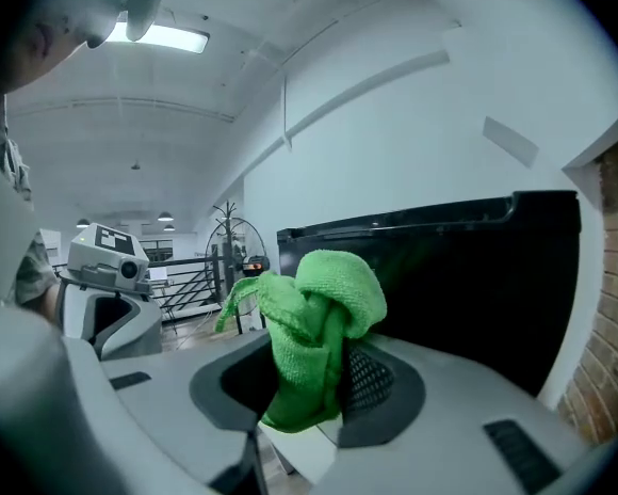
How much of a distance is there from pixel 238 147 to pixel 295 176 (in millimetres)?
1471

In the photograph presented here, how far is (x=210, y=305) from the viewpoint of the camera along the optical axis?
271.1cm

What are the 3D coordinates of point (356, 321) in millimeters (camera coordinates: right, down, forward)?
(24, 38, 76)

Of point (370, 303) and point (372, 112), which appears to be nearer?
point (370, 303)

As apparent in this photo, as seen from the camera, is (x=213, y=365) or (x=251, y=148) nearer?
(x=213, y=365)

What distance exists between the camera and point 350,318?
8.0 centimetres

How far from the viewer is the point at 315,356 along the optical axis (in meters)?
0.07

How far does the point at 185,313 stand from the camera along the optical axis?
7.835 ft

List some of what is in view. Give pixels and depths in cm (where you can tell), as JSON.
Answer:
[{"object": "fridge", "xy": [456, 273]}, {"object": "cloth", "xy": [314, 319], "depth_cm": 7.7}]

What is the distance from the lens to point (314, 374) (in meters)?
0.07

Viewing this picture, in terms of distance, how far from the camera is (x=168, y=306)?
2.26m

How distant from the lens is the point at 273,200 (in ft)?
4.82

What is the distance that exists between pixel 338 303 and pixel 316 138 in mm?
1255

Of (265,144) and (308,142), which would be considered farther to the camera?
(265,144)

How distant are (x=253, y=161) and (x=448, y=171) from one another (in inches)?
69.92

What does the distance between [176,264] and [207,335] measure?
1.39 meters

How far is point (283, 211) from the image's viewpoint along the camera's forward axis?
1.35 meters

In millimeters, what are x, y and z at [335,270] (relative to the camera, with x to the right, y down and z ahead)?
(13, 12, 82)
